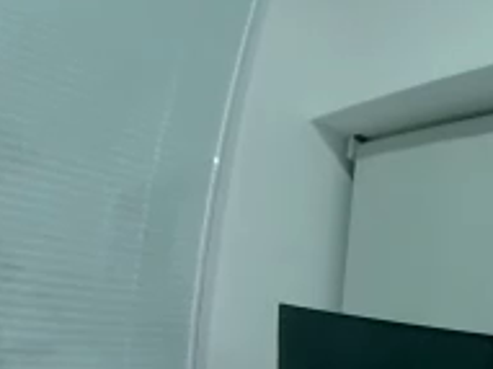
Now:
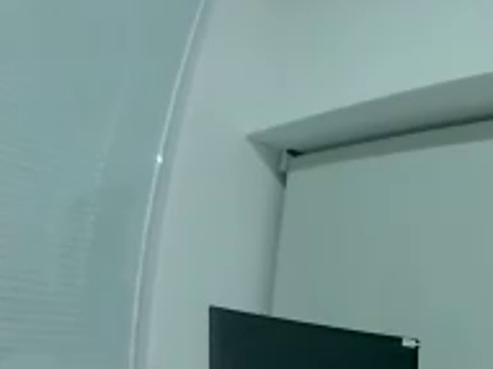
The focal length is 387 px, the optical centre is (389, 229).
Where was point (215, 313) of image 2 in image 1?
[284, 311]
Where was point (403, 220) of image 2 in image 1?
[492, 208]
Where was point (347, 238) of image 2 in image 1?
[426, 229]
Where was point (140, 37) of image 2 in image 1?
[197, 13]
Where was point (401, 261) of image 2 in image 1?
[491, 254]
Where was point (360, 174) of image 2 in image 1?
[439, 159]
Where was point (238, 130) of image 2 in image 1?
[302, 115]
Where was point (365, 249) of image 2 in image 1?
[448, 240]
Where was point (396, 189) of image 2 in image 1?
[482, 174]
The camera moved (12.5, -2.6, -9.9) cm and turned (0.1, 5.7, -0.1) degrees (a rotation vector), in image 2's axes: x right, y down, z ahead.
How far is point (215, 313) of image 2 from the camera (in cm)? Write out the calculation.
Match in image 1: (284, 311)
Lens distortion: too large to triangulate
Depth ≈ 94.1 cm
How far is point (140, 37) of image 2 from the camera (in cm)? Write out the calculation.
Match in image 1: (197, 13)
Lens distortion: too large to triangulate
Depth ≈ 101.2 cm
